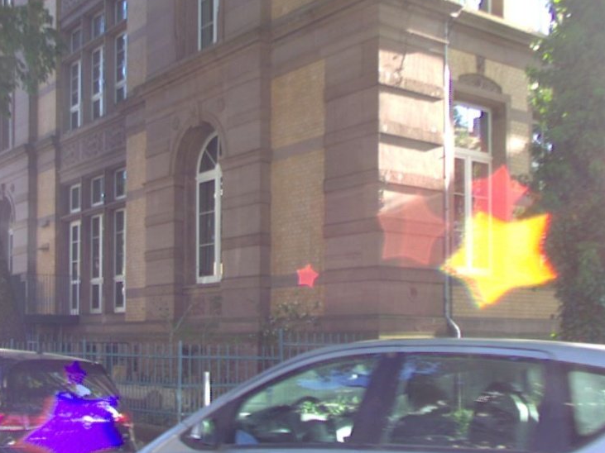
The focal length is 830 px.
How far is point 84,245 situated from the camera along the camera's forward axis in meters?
21.0

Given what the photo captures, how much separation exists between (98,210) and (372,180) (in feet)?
31.6

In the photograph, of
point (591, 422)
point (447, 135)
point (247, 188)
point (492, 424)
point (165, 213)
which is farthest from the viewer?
point (165, 213)

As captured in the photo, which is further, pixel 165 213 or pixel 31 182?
pixel 31 182

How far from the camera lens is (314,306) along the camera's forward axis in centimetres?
1395

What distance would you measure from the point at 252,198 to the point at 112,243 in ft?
20.8

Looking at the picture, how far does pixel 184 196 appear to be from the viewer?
56.3 ft

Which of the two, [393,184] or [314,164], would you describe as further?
[314,164]

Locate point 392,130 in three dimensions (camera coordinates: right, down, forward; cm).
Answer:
(135, -142, 1334)

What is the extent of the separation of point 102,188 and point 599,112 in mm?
15855

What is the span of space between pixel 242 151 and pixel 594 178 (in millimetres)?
6851

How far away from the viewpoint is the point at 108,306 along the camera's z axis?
65.2 feet

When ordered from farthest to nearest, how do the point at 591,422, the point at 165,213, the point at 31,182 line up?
1. the point at 31,182
2. the point at 165,213
3. the point at 591,422

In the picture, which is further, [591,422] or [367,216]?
[367,216]

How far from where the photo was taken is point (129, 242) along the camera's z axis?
18908 millimetres

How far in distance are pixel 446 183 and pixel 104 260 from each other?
10004 mm

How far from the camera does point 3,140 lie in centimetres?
2535

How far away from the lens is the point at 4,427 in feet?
19.9

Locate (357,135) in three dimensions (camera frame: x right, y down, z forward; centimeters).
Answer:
(82, -138, 1356)

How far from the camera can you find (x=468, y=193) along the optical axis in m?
15.0

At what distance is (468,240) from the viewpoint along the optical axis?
1500cm

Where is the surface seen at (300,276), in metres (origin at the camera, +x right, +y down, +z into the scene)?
(-0.05, 0.83, 14.33)

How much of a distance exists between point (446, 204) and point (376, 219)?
5.16ft
